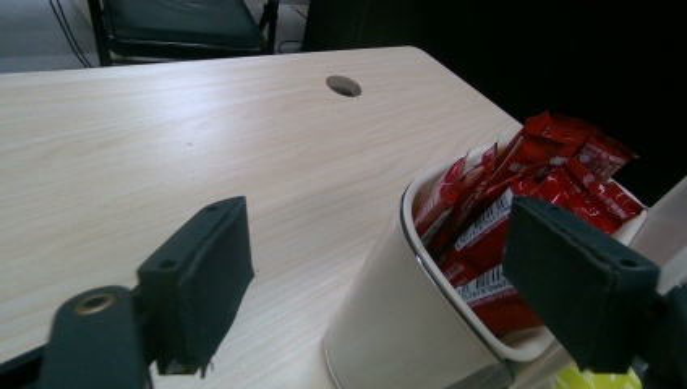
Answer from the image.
For this image, determine the depth of the spot at pixel 383,255. Measure in m.
0.150m
Where along the depth axis is the spot at pixel 307,188, counting from the camera in m?
0.319m
Is the spot at pixel 336,18 less than 0.9m away from where the picture was taken? Return a boolean.
false
depth check: the spot at pixel 352,341 beyond the spot at pixel 190,122? Return a boolean.
false
Identify the one closer to the camera: the spot at pixel 177,54 or the spot at pixel 326,289.
the spot at pixel 326,289
Please compute the straight-line distance between the spot at pixel 307,188 and the spot at pixel 352,341. Measure in m.
0.162m
